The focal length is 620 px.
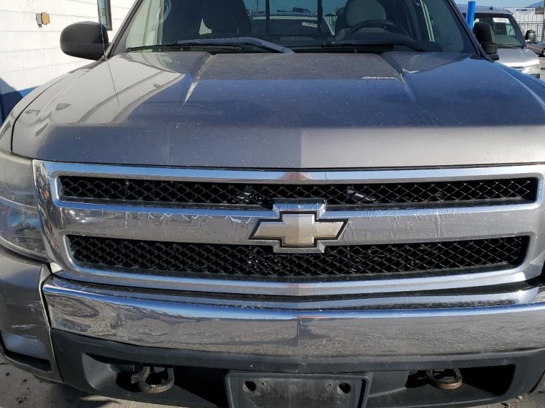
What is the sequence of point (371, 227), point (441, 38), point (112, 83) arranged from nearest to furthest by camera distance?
point (371, 227) → point (112, 83) → point (441, 38)

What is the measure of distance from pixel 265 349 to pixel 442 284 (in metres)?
0.58

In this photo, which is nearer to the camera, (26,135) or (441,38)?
(26,135)

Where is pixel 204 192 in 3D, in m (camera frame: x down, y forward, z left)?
(-0.03, 1.85, 0.20)

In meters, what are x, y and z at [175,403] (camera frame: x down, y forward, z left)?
(0.64, 1.98, 0.31)

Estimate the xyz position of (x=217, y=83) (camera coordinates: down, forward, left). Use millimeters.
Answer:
(-422, 2175, 191)

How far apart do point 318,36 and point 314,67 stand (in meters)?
0.72

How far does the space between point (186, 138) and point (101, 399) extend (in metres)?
1.45

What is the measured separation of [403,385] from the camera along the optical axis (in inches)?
77.1

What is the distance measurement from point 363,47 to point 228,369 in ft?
5.50

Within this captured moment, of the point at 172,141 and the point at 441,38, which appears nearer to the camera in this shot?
the point at 172,141

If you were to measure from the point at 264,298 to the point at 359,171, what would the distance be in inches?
18.8

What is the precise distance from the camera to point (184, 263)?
6.31ft

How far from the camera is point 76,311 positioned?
1.89 m

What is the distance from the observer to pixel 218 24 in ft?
10.4

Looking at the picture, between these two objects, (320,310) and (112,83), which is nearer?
(320,310)

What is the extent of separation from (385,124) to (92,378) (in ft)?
4.03

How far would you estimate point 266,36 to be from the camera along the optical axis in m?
3.05

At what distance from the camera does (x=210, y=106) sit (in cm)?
195

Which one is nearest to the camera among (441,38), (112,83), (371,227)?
(371,227)

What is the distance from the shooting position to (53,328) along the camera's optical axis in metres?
1.94

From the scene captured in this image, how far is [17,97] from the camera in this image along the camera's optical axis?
784 cm

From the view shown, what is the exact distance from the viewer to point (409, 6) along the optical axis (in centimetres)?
340
